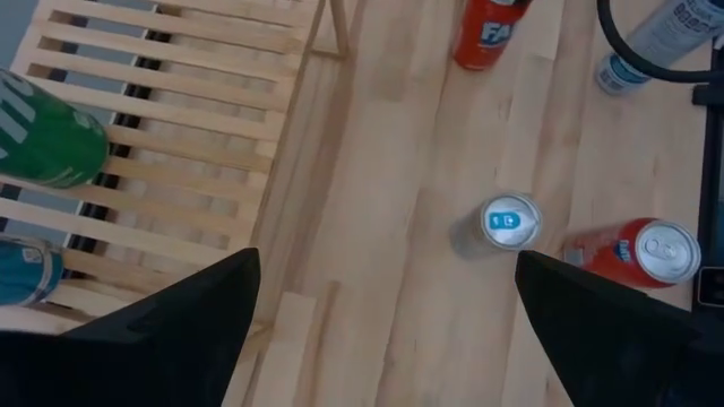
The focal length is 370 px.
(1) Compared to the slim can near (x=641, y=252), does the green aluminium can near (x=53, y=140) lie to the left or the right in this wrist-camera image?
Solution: left
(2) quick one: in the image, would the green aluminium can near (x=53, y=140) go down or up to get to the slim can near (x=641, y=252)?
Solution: down
